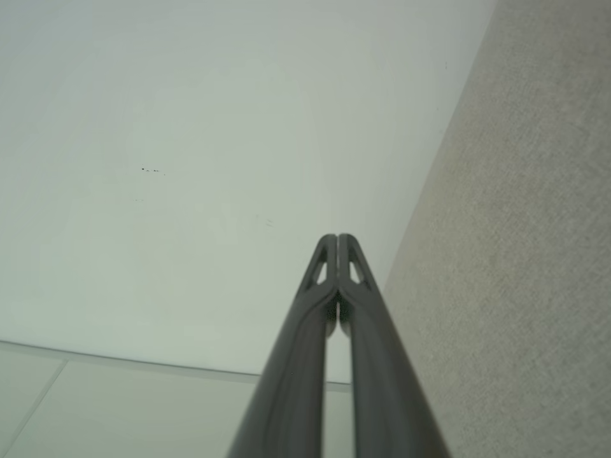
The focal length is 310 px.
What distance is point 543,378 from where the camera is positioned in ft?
0.53

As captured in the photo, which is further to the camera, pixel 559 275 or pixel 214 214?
pixel 214 214

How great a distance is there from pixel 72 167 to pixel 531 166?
2.586 feet

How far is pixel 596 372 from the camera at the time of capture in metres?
0.13

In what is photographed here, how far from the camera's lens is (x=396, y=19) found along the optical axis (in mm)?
459

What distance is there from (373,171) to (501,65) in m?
0.37

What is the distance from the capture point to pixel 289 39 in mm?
498

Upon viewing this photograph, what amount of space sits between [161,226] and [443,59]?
0.64m

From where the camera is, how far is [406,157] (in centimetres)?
58.6

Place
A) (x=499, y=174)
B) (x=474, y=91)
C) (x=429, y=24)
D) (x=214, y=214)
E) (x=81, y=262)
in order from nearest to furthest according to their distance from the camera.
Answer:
(x=499, y=174), (x=474, y=91), (x=429, y=24), (x=214, y=214), (x=81, y=262)

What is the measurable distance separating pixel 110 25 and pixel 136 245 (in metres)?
0.43

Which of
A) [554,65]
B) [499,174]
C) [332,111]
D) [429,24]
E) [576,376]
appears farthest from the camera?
[332,111]

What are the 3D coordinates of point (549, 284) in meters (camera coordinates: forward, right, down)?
(0.164, 0.141, 0.032)

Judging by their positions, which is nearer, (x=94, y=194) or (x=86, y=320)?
(x=94, y=194)

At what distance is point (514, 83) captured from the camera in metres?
0.22

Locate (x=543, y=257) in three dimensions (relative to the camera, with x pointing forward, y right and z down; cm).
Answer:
(17.1, 14.2, 1.7)

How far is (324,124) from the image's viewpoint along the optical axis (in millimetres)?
572

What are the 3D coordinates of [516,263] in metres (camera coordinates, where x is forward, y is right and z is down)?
(0.193, 0.141, 0.023)

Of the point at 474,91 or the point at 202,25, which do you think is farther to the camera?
the point at 202,25

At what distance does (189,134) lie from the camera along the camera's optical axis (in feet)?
1.99

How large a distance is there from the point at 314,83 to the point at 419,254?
1.144 feet

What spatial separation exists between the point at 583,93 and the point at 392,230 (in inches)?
21.29

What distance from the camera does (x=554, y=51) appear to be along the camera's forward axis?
0.599ft
